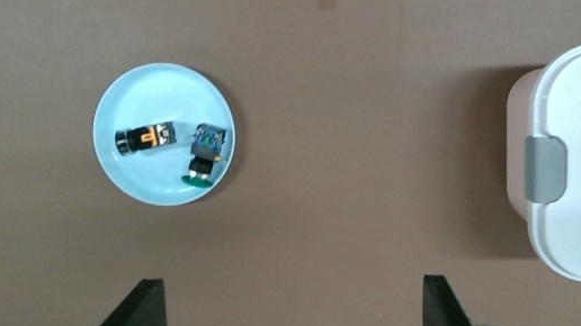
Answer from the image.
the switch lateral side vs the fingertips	Left
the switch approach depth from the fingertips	0.392 meters
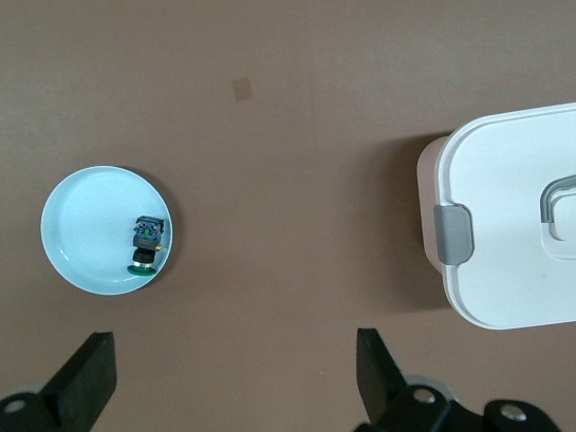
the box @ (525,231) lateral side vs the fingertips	Right
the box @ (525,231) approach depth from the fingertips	0.270 meters
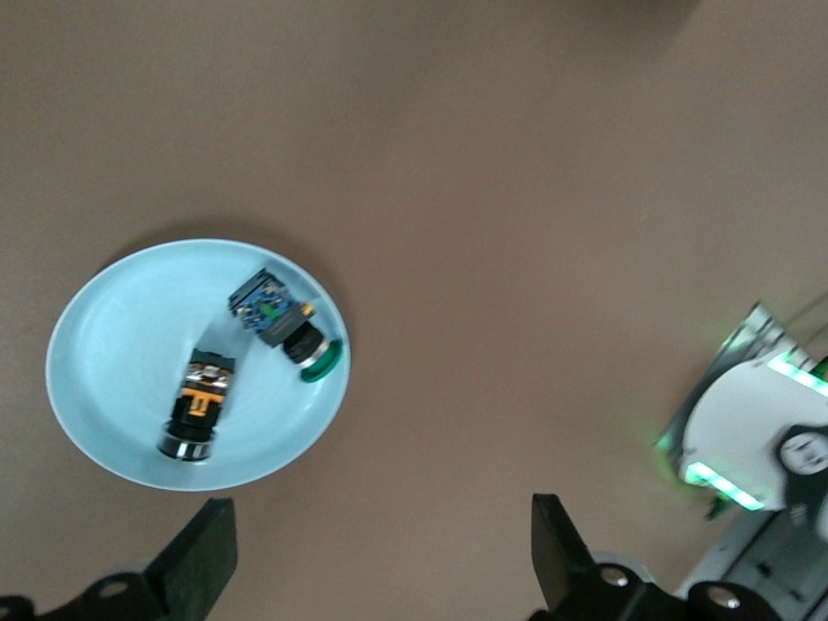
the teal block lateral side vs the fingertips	Left
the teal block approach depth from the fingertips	0.166 meters
